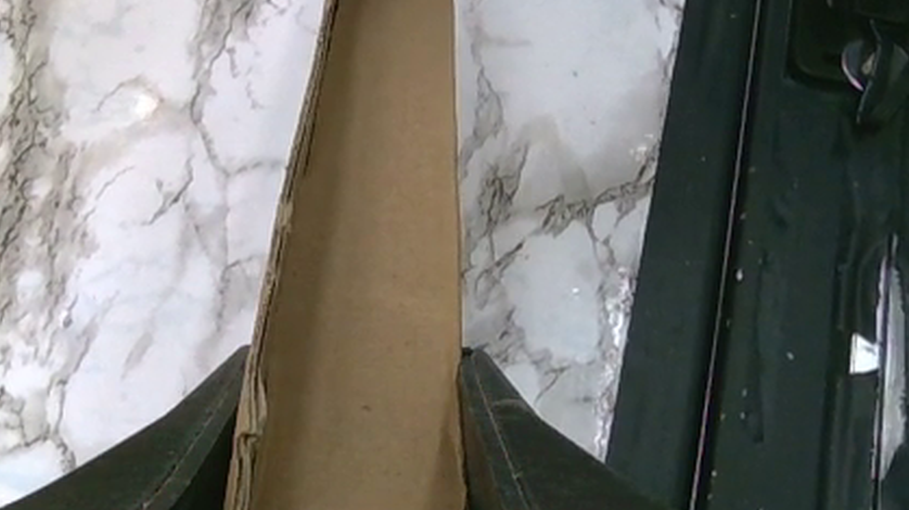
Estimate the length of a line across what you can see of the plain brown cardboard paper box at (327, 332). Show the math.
Actual size ≈ 3.2 cm
Edge pixels: (257, 325), (458, 345)
Size in the image = √((458 - 257)² + (345 - 325)²) = 202 px
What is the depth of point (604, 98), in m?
0.368
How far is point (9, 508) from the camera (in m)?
0.081
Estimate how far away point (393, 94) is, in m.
0.184
